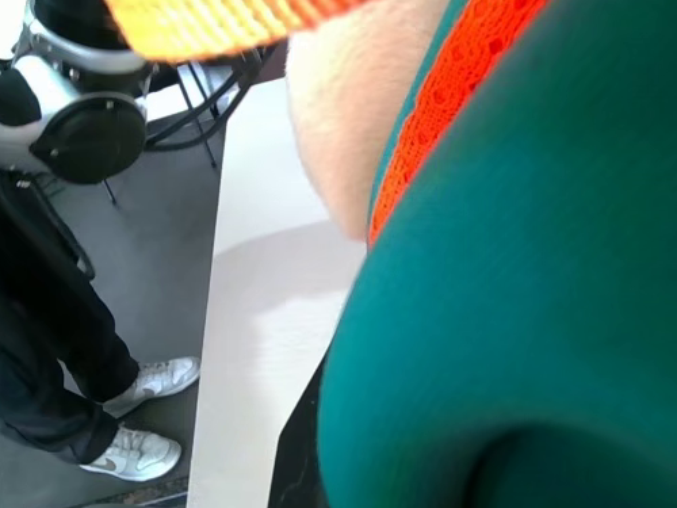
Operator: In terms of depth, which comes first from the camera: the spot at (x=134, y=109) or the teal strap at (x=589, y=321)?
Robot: teal strap at (x=589, y=321)
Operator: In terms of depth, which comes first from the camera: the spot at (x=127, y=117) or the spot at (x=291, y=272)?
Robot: spot at (x=127, y=117)
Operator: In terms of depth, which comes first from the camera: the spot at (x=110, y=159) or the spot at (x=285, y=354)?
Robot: spot at (x=110, y=159)
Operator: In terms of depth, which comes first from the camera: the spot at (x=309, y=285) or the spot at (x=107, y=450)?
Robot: spot at (x=309, y=285)
